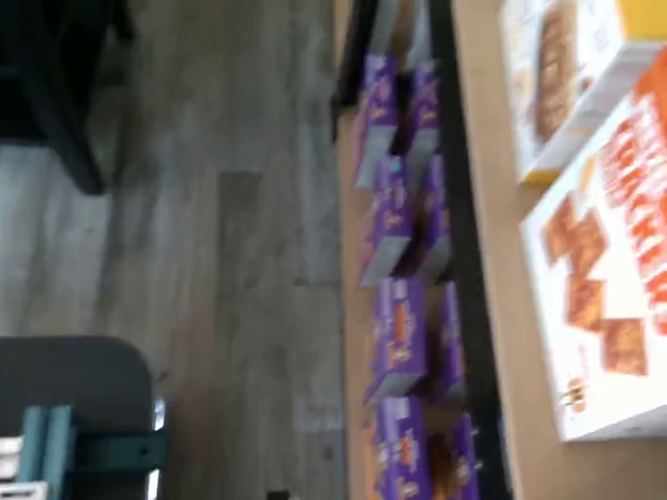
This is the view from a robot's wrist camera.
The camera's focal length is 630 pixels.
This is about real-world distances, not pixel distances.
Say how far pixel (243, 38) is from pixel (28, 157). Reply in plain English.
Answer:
The segment joining pixel (243, 38) and pixel (28, 157) has a length of 0.52m.
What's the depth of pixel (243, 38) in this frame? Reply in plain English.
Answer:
Pixel (243, 38) is at a depth of 1.41m.
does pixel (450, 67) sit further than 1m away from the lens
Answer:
no
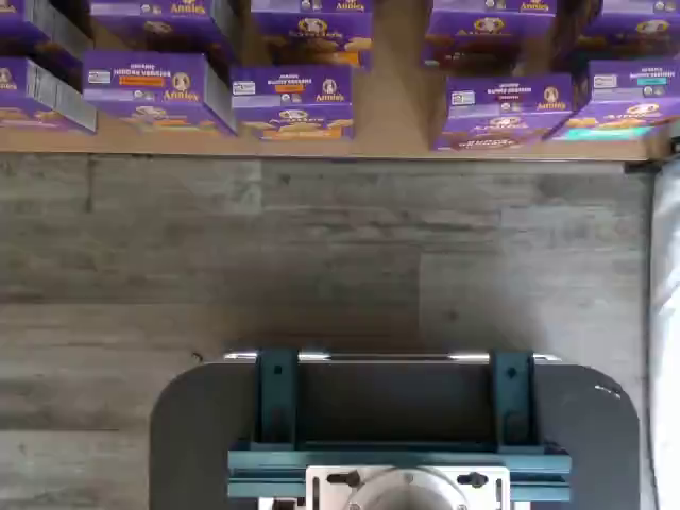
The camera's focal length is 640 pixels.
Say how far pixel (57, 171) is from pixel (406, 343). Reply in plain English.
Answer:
The segment joining pixel (57, 171) and pixel (406, 343) has a length of 0.61m.
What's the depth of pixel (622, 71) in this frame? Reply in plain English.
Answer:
Pixel (622, 71) is at a depth of 0.72m.
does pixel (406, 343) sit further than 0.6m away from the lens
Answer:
yes
